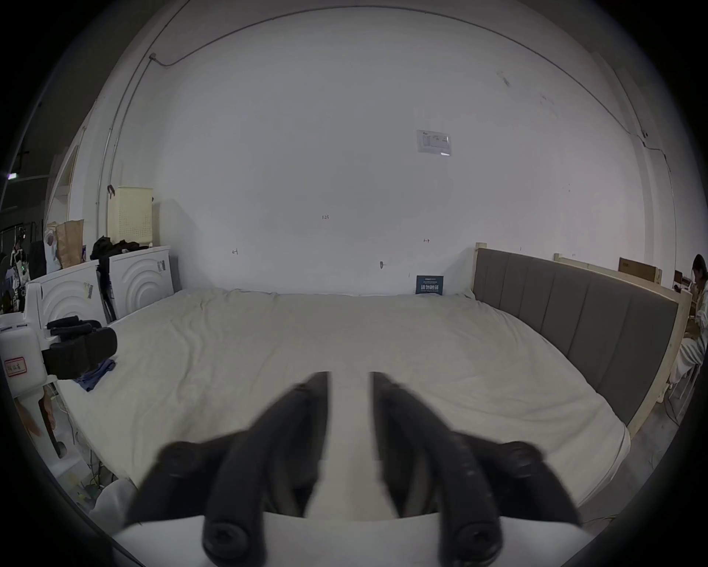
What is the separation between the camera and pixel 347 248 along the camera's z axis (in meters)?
1.237

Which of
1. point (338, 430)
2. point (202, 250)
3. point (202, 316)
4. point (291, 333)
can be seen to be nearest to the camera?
point (338, 430)

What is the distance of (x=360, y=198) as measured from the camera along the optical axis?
116.7cm

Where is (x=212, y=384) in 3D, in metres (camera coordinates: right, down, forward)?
(-0.359, 0.253, 0.413)

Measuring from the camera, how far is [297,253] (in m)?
1.257

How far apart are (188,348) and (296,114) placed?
1.422 meters

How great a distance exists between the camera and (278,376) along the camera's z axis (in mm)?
484

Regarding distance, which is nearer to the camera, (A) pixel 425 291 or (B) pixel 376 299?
(B) pixel 376 299

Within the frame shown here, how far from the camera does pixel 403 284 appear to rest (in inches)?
49.88

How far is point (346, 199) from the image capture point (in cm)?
117.3

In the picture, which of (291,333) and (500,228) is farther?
(500,228)

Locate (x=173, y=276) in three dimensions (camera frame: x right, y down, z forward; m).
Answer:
(-1.524, -0.066, 1.342)

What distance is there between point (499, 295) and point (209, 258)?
183.2cm

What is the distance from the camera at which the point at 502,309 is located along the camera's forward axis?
81.6cm

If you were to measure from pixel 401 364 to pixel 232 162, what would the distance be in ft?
5.105

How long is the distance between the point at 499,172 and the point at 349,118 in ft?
3.456

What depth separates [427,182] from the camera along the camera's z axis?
1.122m

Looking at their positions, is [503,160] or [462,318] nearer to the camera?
[462,318]

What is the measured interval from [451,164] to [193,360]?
1.588 meters

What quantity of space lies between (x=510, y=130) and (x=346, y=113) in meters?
1.189

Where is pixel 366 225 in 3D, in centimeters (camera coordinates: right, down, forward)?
(7.4, -34.6, 120.2)

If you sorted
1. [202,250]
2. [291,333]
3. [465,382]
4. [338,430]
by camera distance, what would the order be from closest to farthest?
[338,430]
[465,382]
[291,333]
[202,250]

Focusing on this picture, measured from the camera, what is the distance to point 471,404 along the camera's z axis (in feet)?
1.215
